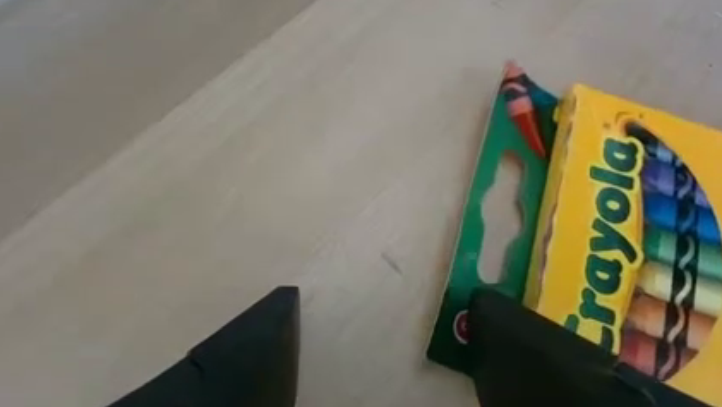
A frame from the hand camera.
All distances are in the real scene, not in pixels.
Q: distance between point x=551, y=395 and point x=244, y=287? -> About 63 millimeters
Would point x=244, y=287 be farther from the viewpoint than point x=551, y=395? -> Yes
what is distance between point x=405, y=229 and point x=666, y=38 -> About 91 millimeters
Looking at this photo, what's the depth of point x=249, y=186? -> About 121 millimeters
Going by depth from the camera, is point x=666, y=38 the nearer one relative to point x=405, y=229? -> No
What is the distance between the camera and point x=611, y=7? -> About 153 millimeters
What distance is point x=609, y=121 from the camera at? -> About 124 millimeters
